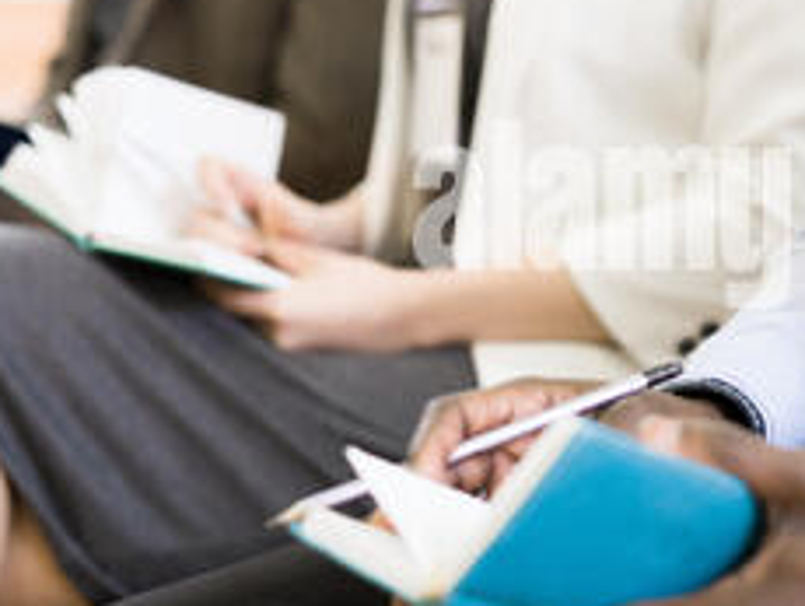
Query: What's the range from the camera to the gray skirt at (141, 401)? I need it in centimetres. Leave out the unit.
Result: 122.0
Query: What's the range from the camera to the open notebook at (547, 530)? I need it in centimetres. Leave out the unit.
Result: 71.2
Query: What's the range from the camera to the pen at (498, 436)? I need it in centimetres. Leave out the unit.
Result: 88.2
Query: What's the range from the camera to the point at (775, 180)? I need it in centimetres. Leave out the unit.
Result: 121.5
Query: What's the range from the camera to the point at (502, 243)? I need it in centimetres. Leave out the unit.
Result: 130.9
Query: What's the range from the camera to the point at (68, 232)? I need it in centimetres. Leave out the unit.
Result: 123.0
